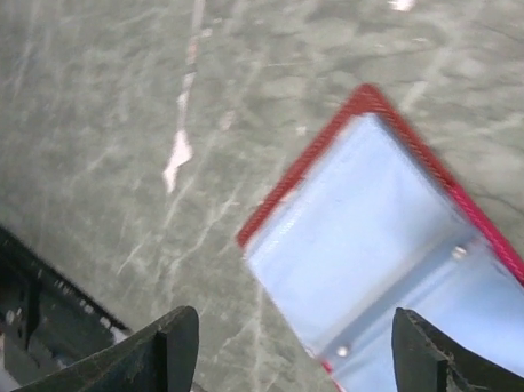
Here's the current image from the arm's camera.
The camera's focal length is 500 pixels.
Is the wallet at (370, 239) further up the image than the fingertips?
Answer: Yes.
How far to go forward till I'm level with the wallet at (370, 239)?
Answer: It's 5.6 cm.
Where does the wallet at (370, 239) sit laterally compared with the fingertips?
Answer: From here, 2.9 cm to the right.
